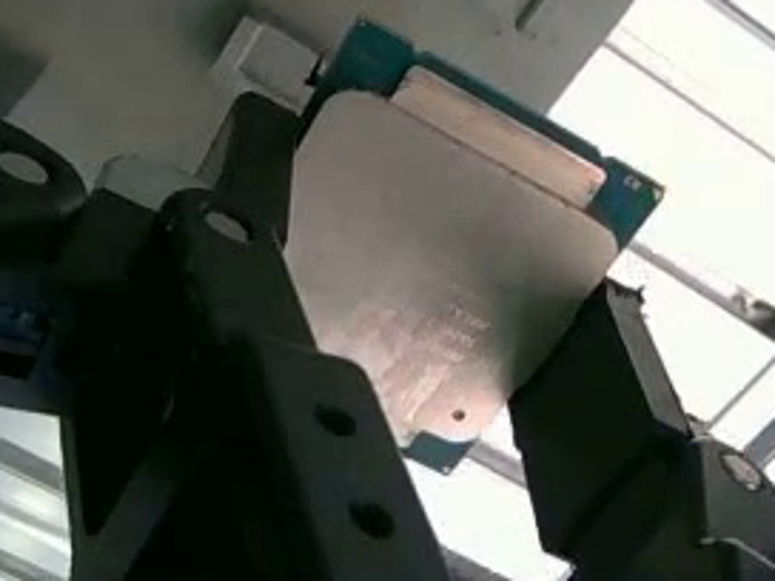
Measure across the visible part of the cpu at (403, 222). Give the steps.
True size: about 4.5 cm
Edges: (279, 129), (557, 337)
Apparent size = sqrt((557 - 279)^2 + (337 - 129)^2) = 347 px
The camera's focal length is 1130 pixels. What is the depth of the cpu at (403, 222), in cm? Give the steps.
Distance = focal length * true size / apparent size = 1130 * 4.5 / 347 = 14.7 cm
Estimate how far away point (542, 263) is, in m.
0.141
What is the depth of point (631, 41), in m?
0.273
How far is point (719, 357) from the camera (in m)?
0.317
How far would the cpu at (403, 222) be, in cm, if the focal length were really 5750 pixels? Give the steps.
Distance = focal length * true size / apparent size = 5750 * 4.5 / 347 = 74.6 cm
